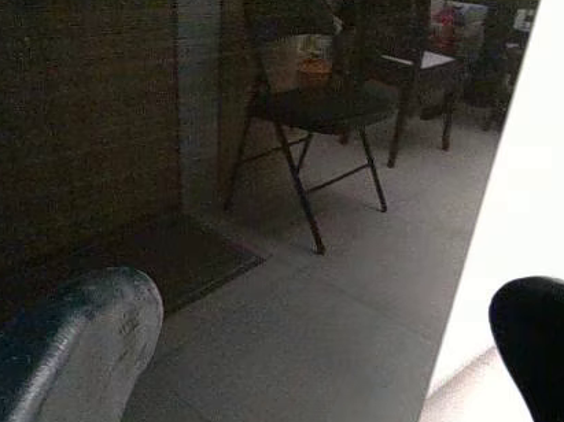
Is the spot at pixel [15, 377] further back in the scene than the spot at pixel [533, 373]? No.
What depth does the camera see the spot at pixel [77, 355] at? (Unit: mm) About 72mm.
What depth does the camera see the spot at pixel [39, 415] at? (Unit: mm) About 61mm.
